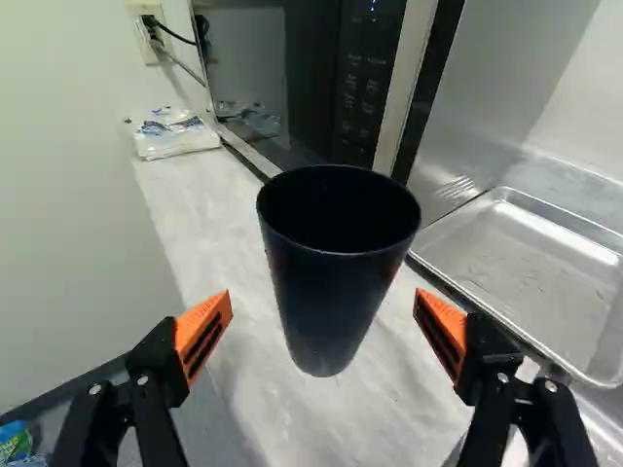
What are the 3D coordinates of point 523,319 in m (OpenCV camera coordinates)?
(0.232, 0.087, 0.263)

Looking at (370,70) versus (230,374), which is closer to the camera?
(370,70)

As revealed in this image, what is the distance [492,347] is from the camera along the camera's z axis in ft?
0.344

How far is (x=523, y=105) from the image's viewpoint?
0.999ft

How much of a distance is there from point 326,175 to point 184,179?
417mm

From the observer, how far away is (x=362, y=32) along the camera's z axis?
0.174 m

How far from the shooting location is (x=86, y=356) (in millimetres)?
870

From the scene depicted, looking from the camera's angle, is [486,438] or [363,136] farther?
[363,136]

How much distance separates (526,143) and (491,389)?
53.0cm

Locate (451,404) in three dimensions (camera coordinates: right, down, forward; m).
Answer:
(0.115, 0.141, 0.202)

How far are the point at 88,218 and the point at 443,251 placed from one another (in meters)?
0.871

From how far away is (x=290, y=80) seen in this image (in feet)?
0.872

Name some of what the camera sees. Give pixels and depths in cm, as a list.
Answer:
- counter [389, 413]: 19.6 cm

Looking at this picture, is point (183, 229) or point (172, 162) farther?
point (172, 162)

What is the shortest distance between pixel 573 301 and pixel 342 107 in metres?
0.366

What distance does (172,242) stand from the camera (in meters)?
0.335

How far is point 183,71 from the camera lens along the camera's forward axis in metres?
0.565

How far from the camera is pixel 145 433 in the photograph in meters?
0.084
